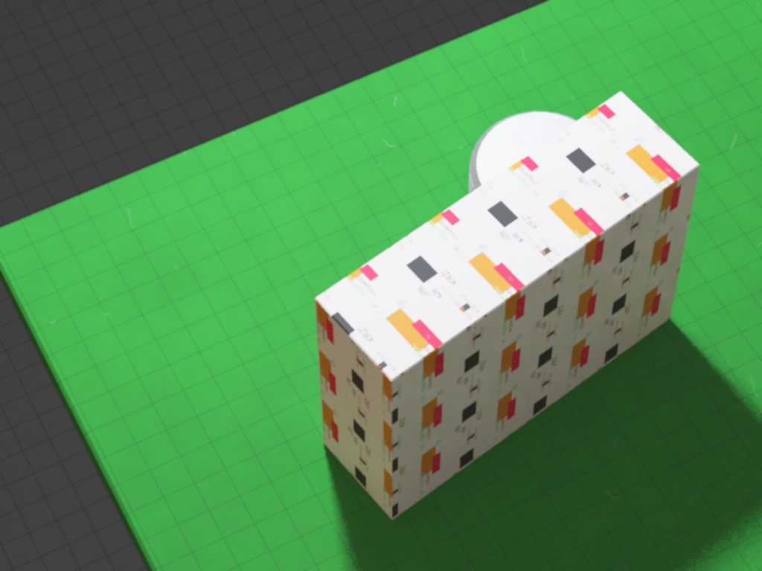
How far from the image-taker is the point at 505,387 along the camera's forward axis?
1248 millimetres

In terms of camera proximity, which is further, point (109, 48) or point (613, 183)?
point (109, 48)

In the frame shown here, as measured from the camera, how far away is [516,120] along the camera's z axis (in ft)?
4.518

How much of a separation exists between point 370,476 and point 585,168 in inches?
8.26

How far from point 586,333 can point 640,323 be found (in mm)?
58

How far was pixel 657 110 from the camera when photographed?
1424 millimetres

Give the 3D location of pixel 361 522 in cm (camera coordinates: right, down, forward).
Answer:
(-1.1, 13.2, 127.4)

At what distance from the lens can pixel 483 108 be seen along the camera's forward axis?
1.426 metres

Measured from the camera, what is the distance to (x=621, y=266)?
1236 millimetres

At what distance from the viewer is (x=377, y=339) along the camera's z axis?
1.153m

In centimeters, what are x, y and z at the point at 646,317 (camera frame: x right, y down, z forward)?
(15.3, 1.8, 131.5)

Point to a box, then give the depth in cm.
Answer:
(502, 302), 116.5 cm

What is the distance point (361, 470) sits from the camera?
49.98 inches

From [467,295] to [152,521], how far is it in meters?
0.240

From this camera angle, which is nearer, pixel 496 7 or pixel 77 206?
pixel 77 206

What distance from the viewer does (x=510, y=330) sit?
119.6 centimetres

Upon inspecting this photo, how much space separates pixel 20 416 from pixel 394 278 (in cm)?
119.9

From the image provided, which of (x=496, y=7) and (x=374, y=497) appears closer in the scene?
(x=374, y=497)
